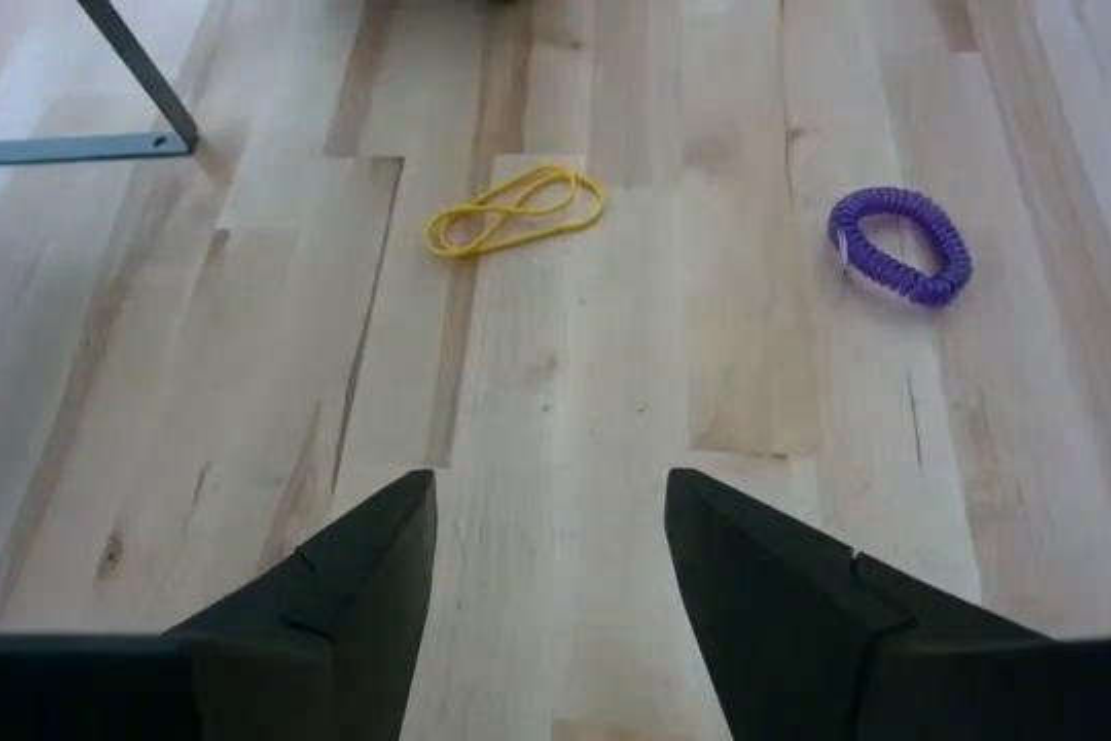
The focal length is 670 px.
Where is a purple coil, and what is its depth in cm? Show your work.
Pixel: (928, 289)
Opposite edges: (845, 199), (965, 285)
Span in pixels = sqrt((965 - 845)**2 + (285 - 199)**2) = 148 px
True span ~ 5.4 cm
Distance = focal length * true span / span in pixels = 670 * 5.4 / 148 = 24.4 cm
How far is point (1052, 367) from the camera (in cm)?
23.7
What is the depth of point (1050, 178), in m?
0.27
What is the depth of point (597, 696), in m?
0.21
